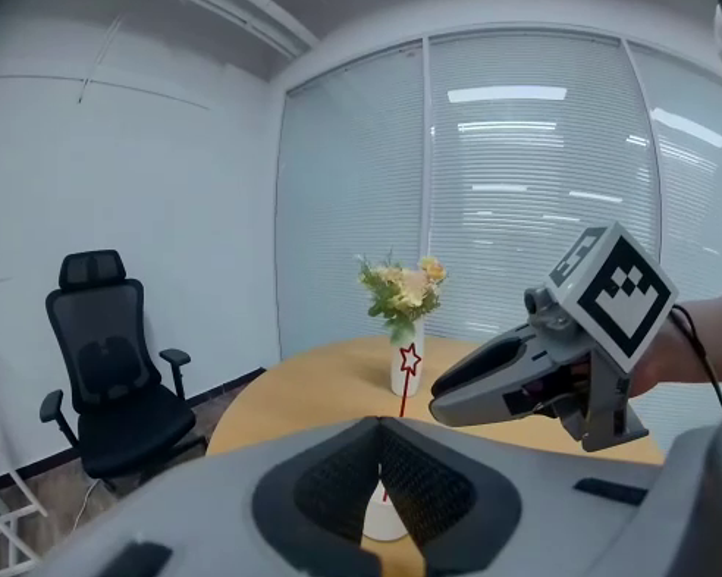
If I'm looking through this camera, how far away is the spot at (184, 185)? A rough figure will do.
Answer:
about 122cm
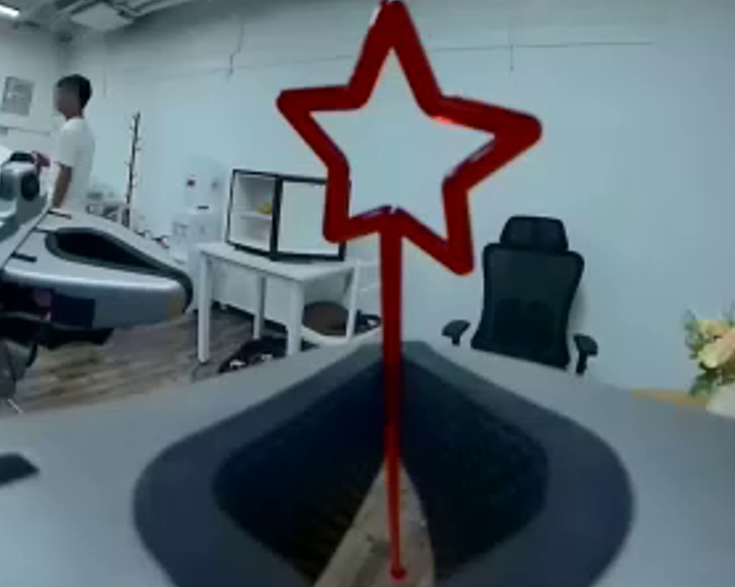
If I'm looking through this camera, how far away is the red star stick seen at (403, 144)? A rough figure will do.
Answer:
about 243cm
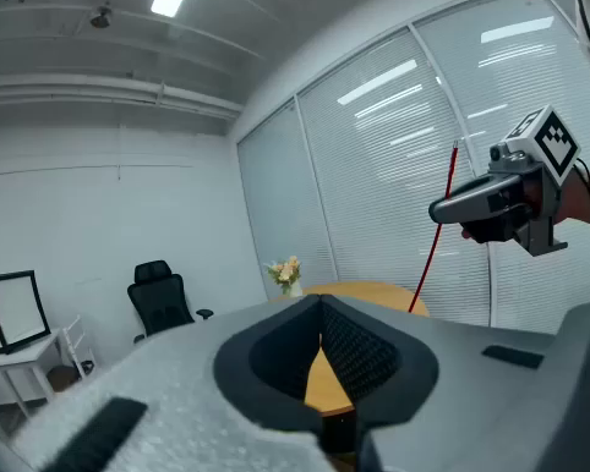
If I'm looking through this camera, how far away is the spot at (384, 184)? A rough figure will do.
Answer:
about 110cm
